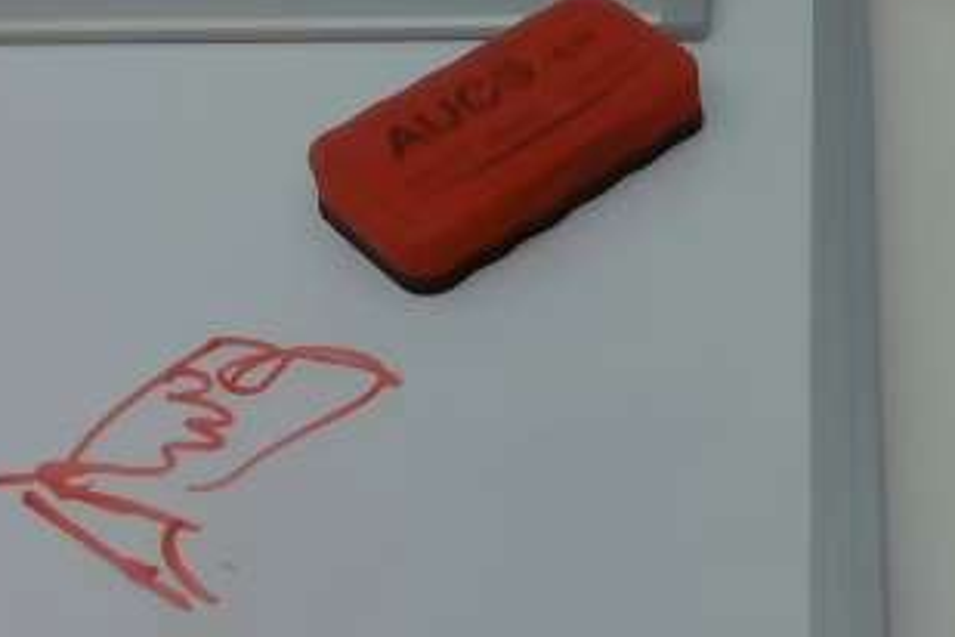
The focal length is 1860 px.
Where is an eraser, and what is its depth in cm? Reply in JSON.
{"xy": [465, 165], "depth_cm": 52.2}
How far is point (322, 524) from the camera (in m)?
0.461
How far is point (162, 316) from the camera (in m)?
0.516
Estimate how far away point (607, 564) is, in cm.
44.6
